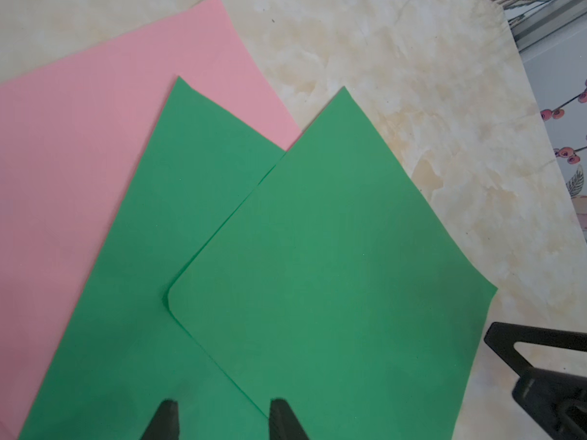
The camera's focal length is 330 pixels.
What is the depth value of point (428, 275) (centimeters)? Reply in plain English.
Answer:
The camera depth at point (428, 275) is 24.7 centimeters.
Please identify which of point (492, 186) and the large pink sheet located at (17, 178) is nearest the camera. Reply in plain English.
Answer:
Comparing how far point (492, 186) and the large pink sheet located at (17, 178) are from the camera, the nearer is the large pink sheet located at (17, 178).
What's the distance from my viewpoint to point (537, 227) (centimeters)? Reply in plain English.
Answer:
Looking through the camera, point (537, 227) is about 38.5 centimeters away.
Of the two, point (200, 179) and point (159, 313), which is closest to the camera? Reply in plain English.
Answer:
Point (200, 179) and point (159, 313) differ in depth, and the closer of them is point (159, 313).
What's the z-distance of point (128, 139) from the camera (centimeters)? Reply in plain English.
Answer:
The camera sees point (128, 139) at a depth of 13.4 centimeters.
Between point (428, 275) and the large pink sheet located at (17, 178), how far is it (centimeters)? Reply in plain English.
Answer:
The 3D distance between the large pink sheet located at (17, 178) and point (428, 275) comes to 24.5 centimeters.
